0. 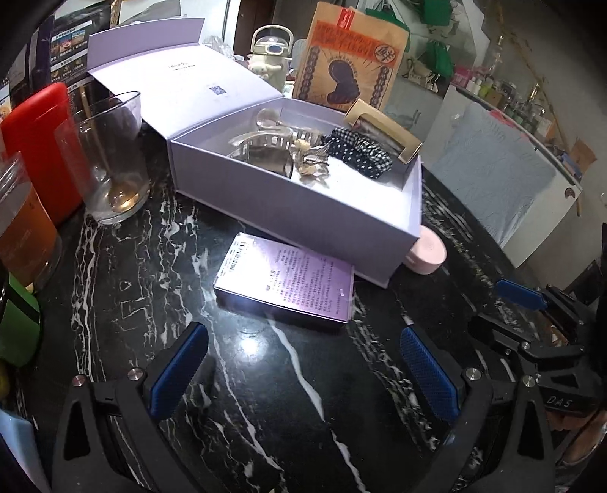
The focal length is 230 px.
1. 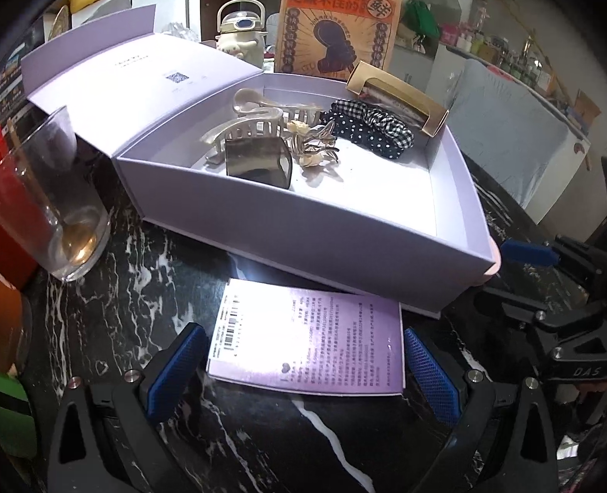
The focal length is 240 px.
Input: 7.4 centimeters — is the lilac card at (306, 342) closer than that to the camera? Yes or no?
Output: no
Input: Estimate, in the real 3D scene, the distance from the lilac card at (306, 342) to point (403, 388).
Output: 5.0 centimeters
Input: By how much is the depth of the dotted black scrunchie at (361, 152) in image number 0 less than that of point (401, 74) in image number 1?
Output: 133.6 centimeters
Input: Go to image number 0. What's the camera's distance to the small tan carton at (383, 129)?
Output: 24.7 centimeters
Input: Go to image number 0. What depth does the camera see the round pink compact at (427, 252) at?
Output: 18.8 centimeters
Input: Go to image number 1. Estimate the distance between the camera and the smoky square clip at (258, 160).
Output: 15.3 centimeters
